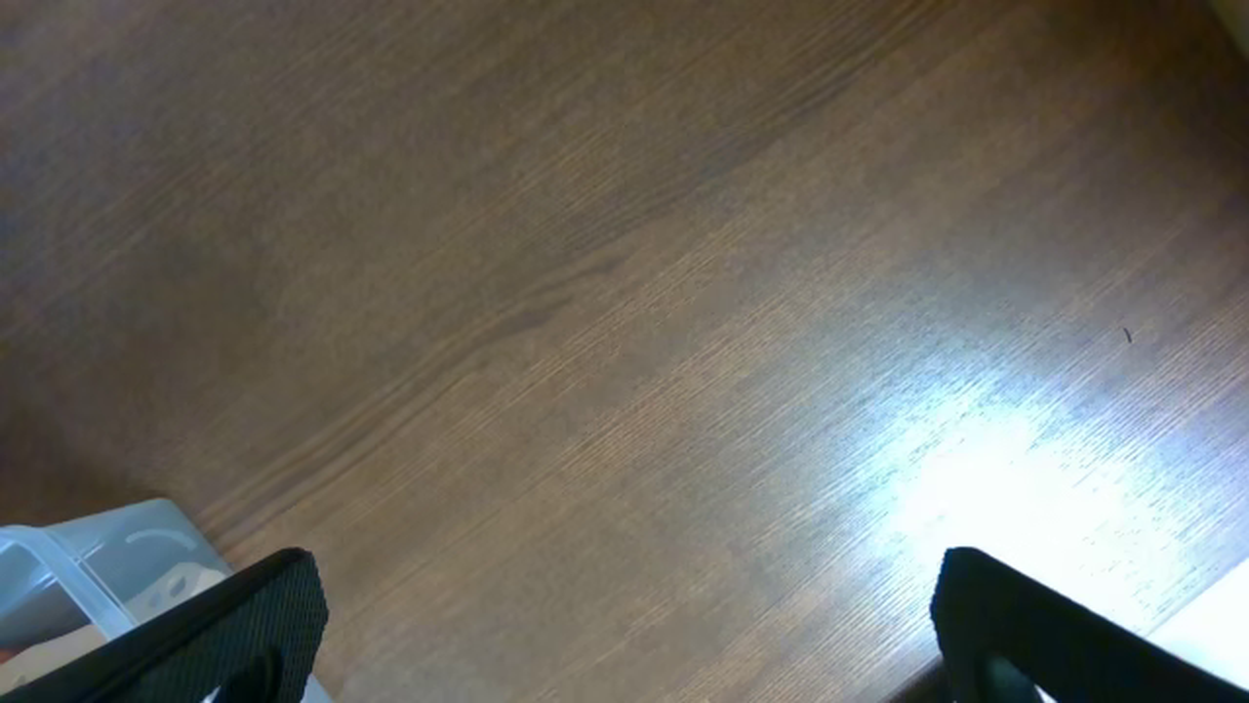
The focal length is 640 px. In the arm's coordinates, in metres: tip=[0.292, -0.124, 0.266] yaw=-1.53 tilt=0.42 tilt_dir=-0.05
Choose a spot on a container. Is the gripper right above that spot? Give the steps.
Container: pixel (102, 569)
Where the gripper would land: (601, 404)
Error right in the image ≈ -0.225 m
Error up in the image ≈ -0.069 m
Image right, in the arm's axes = (cos(yaw), sin(yaw)) = (cos(-1.53), sin(-1.53)) = (0.041, -0.999)
Image up, in the arm's axes = (-sin(yaw), cos(yaw)) = (0.999, 0.041)
Move = error right · image right + error up · image up = -0.225 · (0.041, -0.999) + (-0.069) · (0.999, 0.041) = (-0.078, 0.222) m
Goal = tip + move = (0.292, -0.124) + (-0.078, 0.222) = (0.214, 0.098) m
Length of the move = √((-0.078)² + 0.222²) = 0.235 m
Lined up (within 0.02 m)? 0.235 ≥ 0.02, so no
